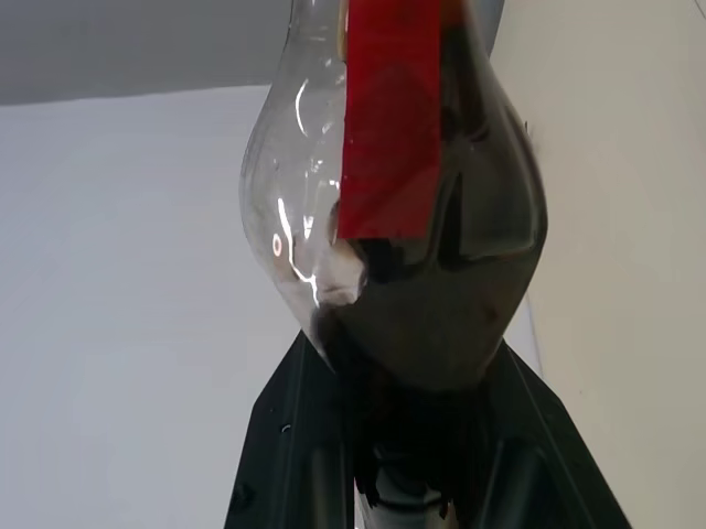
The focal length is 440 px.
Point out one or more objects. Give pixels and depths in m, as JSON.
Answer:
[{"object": "bottle", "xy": [409, 209], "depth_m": 0.062}]

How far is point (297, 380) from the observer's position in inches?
2.64

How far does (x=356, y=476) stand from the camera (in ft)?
0.235

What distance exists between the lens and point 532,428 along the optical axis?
6.4 centimetres

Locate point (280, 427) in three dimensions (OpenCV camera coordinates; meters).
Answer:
(-0.011, 0.023, 0.061)

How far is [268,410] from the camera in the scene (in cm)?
6.4

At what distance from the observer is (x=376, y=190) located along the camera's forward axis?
0.199 ft

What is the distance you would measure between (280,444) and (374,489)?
22 mm

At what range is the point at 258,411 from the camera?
64 millimetres

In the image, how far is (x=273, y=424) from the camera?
62 mm

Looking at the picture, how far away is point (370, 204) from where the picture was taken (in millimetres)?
61

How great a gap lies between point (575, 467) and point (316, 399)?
0.037 meters

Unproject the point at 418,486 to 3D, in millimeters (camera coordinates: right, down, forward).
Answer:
(10, 37, 71)
